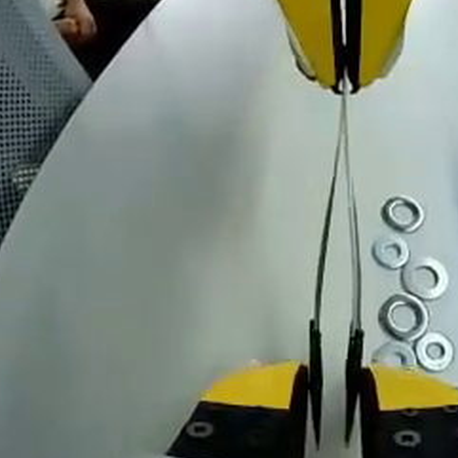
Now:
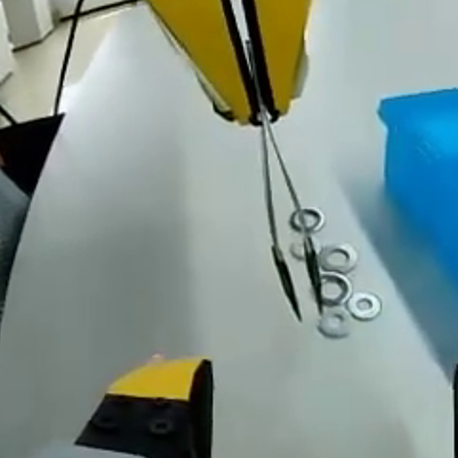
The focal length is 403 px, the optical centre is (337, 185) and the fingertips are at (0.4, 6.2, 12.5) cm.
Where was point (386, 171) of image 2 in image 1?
out of view
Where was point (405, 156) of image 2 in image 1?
out of view
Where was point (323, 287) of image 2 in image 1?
[395, 313]
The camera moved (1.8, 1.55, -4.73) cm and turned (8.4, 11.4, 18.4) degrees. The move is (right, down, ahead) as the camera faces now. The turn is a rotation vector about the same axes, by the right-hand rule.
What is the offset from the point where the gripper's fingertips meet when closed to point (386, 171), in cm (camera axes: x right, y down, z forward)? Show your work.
Same point in image 1: out of view, so can't triangulate
Estimated depth ≈ 24.5 cm
Right of the camera = (x − centre x) × depth ÷ focal length = (386 − 337) × 24.5 ÷ 403 = 3.0 cm
Down from the camera = (y − centre y) × depth ÷ focal length = (171 − 185) × 24.5 ÷ 403 = -0.9 cm
Offset = (right, down, depth) − fingertips = (3.0, -0.9, 24.5) − (0.4, 6.2, 12.5) = (2.6, -7.1, 12.0) cm
Between the fingers? no
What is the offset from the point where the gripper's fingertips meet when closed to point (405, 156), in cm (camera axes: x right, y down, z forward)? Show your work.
Same point in image 1: out of view, so can't triangulate
Estimated depth ≈ 21.4 cm
Right of the camera = (x − centre x) × depth ÷ focal length = (405 − 337) × 21.4 ÷ 403 = 3.6 cm
Down from the camera = (y − centre y) × depth ÷ focal length = (156 − 185) × 21.4 ÷ 403 = -1.5 cm
Offset = (right, down, depth) − fingertips = (3.6, -1.5, 21.4) − (0.4, 6.2, 12.5) = (3.2, -7.7, 8.9) cm
Between the fingers? no
